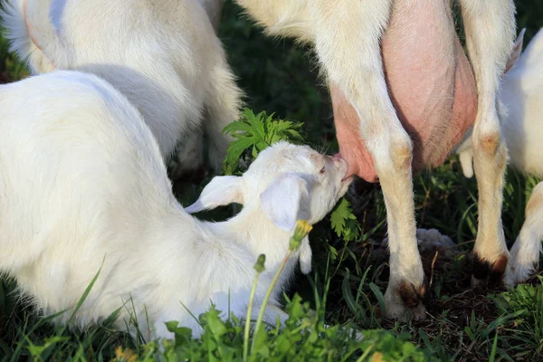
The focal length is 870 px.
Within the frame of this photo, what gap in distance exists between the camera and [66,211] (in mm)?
3229

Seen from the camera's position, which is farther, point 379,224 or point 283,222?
point 379,224

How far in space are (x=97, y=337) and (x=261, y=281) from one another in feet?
2.25

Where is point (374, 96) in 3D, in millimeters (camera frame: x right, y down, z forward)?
(445, -366, 3762)

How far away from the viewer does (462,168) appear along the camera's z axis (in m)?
4.77

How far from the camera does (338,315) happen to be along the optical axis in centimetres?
381

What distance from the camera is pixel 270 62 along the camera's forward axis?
6184mm

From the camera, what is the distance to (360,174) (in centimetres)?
408

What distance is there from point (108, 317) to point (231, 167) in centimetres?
103

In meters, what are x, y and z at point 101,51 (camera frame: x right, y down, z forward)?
(-0.80, -0.61, 4.08)

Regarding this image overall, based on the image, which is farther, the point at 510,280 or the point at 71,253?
the point at 510,280

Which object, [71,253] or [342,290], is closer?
[71,253]

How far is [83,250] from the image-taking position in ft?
10.8

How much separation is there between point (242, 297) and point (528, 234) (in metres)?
1.67

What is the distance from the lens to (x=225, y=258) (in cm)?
343

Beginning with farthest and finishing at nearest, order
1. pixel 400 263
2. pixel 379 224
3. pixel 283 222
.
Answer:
1. pixel 379 224
2. pixel 400 263
3. pixel 283 222

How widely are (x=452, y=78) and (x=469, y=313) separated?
1.08 meters

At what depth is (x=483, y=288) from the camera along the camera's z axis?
4152 millimetres

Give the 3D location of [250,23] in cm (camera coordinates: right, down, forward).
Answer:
(-16, -116, 638)

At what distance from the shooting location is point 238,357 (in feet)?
8.61

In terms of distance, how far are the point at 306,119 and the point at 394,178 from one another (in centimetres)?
200

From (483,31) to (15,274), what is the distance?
7.65 ft

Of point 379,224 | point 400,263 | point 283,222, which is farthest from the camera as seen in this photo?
point 379,224
